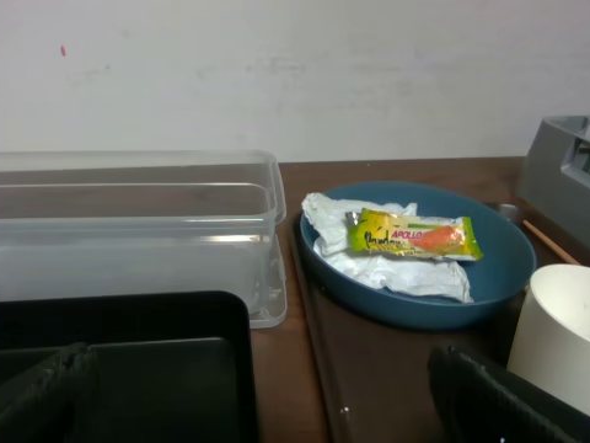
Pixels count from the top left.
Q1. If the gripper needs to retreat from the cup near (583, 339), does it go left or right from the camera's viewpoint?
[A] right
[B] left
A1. [B]

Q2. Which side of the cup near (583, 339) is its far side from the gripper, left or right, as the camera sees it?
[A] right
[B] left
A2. [A]

